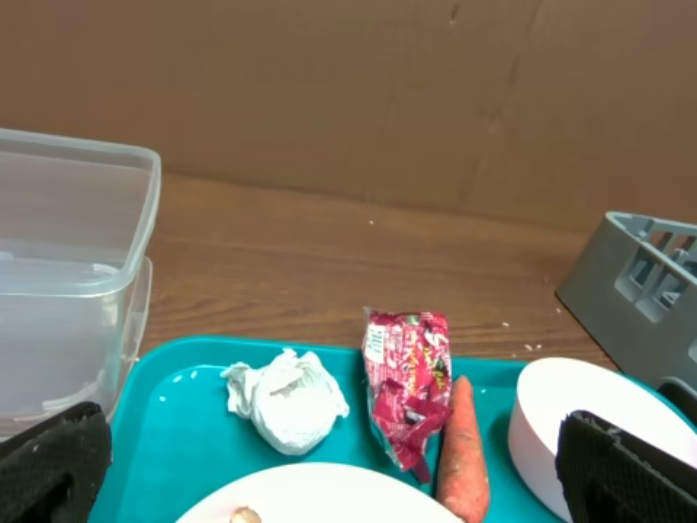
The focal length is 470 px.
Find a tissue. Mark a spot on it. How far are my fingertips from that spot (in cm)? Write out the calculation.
Where the fingertips would meet: pixel (329, 429), depth ≈ 9.5 cm
Tissue: pixel (288, 404), depth ≈ 27.8 cm
Forward = object depth - fingertip depth = 27.8 - 9.5 = 18.3 cm
Right of the fingertips ≈ -2.6 cm
Down from the fingertips ≈ 5.0 cm
Total distance = √(forward² + right² + down²) = √(18.3² + (-2.6)² + 5.0²) = 19.1 cm
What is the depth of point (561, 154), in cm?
65.8
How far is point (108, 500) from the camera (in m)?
0.228
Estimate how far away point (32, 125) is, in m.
0.547
